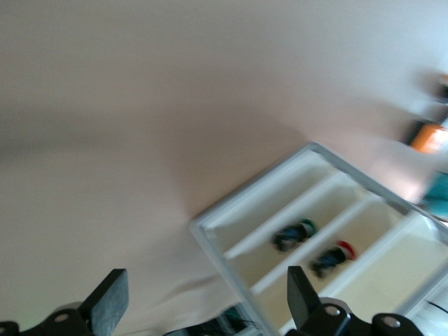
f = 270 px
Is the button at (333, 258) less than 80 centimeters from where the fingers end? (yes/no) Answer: Yes.
